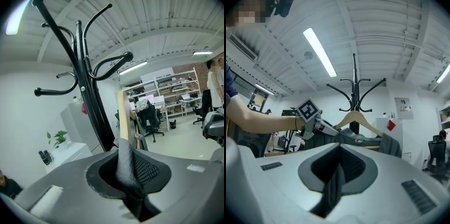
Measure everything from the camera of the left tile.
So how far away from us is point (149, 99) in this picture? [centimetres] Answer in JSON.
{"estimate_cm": 205.6}
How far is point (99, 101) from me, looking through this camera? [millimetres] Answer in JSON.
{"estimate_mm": 174}
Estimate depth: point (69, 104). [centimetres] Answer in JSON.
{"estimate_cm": 89.3}
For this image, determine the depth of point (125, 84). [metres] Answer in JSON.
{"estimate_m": 3.412}
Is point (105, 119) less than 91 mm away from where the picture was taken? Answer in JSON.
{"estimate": false}
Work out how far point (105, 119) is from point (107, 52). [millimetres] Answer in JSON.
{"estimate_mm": 2006}
